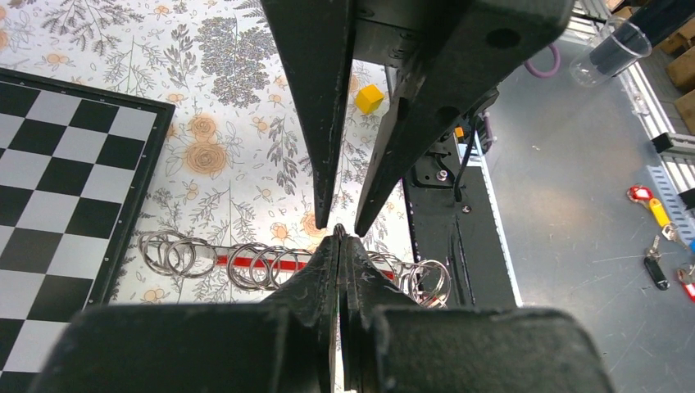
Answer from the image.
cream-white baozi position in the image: Not visible
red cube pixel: No red cube visible
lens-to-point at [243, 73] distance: 45.2 centimeters
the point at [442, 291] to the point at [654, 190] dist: 45.7 centimeters
